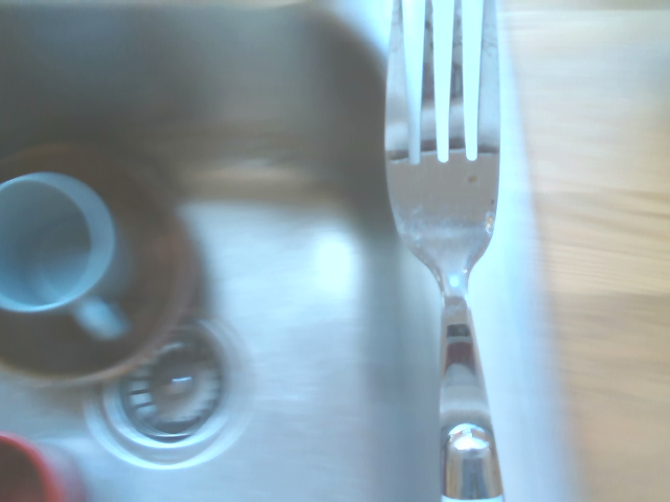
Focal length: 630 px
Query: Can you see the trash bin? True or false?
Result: false
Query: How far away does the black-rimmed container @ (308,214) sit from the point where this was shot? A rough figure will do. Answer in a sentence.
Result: I don't see the black-rimmed container anywhere in the frame.
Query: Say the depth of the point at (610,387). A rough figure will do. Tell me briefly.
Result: The camera depth at the point at (610,387) is 403 mm.
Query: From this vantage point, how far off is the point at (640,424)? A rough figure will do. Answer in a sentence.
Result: The camera sees the point at (640,424) at a depth of 397 mm.
